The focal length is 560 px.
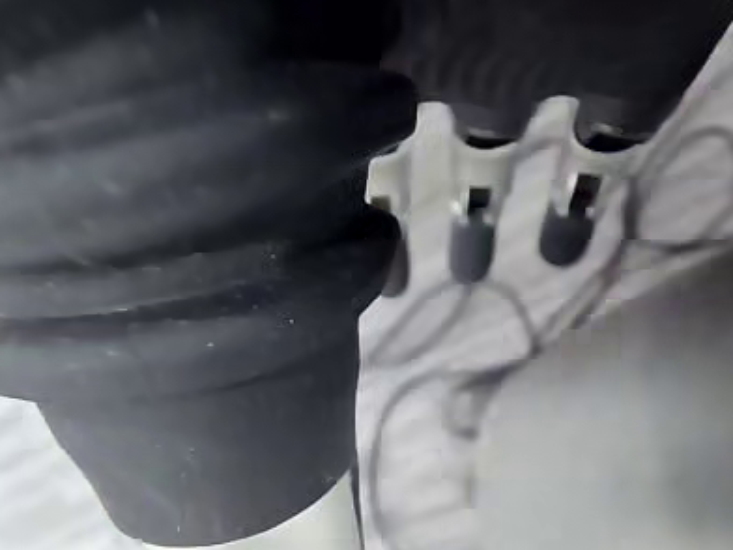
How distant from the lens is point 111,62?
0.315ft

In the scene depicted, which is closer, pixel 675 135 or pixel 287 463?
pixel 287 463

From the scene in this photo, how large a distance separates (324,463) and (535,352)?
45.7 cm

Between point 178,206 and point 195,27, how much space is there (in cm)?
2.7

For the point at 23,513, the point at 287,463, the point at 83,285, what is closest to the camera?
the point at 83,285

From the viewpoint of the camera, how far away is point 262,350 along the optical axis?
0.262 ft

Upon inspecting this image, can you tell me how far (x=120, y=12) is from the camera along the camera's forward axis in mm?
93

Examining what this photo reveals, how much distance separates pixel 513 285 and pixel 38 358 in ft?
1.759

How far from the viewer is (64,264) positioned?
3.14 inches

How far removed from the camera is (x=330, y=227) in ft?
0.295

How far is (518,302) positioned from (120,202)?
0.514 m

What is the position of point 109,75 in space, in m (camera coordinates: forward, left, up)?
(0.096, 0.038, 0.030)

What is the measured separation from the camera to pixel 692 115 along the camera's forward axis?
52.3cm

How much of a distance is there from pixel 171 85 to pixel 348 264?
0.041 meters

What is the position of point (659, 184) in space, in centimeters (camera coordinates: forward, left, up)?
(52.4, -27.4, 8.5)

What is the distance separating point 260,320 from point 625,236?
0.523 m

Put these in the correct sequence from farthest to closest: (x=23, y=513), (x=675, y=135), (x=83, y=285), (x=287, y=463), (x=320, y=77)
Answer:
(x=23, y=513), (x=675, y=135), (x=287, y=463), (x=320, y=77), (x=83, y=285)

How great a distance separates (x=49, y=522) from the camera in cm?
93.0

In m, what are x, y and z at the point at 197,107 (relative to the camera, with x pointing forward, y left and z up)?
(0.099, 0.026, 0.026)

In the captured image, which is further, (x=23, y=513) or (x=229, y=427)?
(x=23, y=513)

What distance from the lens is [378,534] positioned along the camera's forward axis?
60.7cm

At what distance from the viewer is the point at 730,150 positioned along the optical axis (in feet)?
1.633

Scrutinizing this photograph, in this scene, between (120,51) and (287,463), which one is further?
(287,463)
